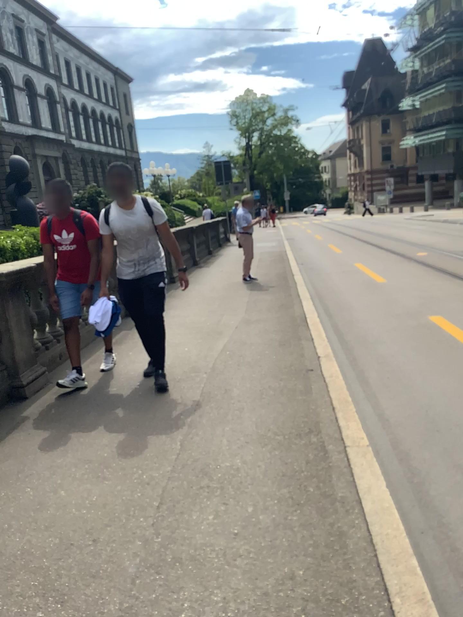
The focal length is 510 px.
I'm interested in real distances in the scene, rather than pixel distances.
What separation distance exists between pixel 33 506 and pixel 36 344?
1958 mm

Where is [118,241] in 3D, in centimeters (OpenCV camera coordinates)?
(-94, -51, 425)

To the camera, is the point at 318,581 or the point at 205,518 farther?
the point at 205,518

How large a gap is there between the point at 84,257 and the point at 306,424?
233cm

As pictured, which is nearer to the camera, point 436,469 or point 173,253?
point 436,469

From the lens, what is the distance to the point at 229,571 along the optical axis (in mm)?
2049

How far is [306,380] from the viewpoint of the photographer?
13.5 feet

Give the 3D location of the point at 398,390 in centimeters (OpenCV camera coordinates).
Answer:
(132, 70, 402)

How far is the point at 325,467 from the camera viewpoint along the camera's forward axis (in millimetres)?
2789

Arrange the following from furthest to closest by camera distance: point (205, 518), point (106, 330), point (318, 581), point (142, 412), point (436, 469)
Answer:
point (106, 330), point (142, 412), point (436, 469), point (205, 518), point (318, 581)

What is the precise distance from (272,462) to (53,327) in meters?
2.49

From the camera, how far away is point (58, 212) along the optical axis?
4.21m

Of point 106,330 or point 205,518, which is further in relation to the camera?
point 106,330

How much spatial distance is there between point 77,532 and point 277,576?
0.98m

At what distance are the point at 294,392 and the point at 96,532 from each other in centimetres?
193

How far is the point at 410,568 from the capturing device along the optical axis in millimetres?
2006

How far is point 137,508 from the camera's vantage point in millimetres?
2535

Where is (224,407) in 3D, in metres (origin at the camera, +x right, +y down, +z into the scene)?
(-0.05, 0.78, 3.74)

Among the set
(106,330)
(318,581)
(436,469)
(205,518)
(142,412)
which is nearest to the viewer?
(318,581)

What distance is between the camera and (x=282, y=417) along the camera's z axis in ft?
11.4

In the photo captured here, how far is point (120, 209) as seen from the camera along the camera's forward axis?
4195 mm

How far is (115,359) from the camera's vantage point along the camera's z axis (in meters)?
4.98

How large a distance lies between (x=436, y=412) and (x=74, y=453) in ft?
8.02
